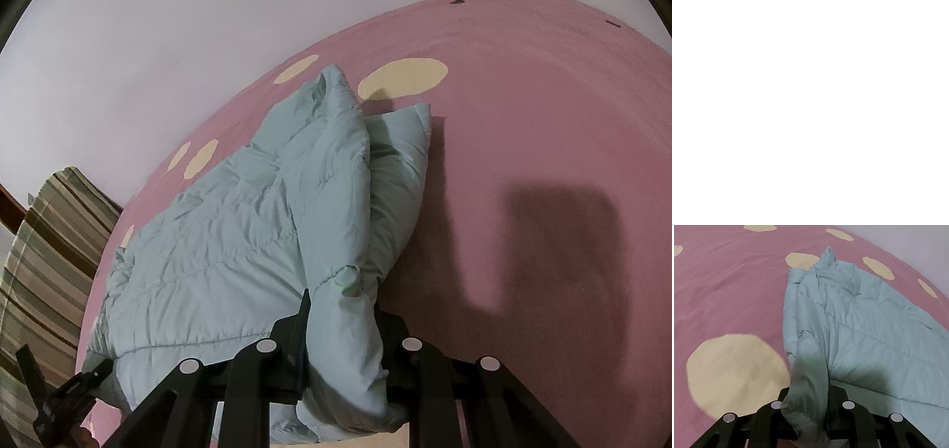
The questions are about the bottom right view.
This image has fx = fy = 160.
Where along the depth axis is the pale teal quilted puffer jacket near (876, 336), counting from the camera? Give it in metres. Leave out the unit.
0.182
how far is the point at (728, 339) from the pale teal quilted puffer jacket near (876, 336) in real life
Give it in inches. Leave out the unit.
6.9
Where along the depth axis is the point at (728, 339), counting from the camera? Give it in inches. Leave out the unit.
6.1
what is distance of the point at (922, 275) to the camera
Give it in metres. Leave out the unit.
0.554
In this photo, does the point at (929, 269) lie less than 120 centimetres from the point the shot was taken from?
yes
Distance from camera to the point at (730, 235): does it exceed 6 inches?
yes
